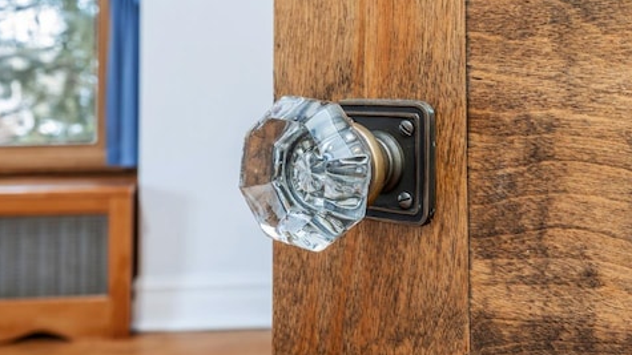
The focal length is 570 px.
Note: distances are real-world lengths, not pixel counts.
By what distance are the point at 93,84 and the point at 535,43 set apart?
2.24m

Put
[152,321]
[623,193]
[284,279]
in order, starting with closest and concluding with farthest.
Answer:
1. [623,193]
2. [284,279]
3. [152,321]

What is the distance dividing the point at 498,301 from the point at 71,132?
7.37 feet

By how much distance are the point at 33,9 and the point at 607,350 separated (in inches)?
94.6

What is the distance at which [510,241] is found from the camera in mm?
243

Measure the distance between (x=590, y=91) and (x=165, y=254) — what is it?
6.02ft

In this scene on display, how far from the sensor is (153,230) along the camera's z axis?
6.36 feet

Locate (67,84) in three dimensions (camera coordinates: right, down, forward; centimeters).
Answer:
(-94, -35, 224)

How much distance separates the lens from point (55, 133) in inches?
88.1

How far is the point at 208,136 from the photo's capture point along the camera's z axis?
1.94 m

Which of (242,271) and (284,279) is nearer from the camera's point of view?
(284,279)

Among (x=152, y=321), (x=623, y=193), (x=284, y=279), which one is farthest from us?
(x=152, y=321)

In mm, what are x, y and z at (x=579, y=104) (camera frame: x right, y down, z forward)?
(112, -31, 236)

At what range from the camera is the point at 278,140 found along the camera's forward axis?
0.87 ft

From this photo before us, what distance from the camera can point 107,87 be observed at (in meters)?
2.15

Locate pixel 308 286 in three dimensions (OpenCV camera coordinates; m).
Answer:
(0.00, 0.06, 0.30)

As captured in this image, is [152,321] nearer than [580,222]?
No

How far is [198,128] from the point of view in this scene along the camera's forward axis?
76.4 inches

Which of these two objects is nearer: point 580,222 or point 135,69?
point 580,222

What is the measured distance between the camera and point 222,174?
6.34ft

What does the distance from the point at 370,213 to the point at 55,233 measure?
1798 mm

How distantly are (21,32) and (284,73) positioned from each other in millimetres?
2237

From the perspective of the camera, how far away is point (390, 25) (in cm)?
27
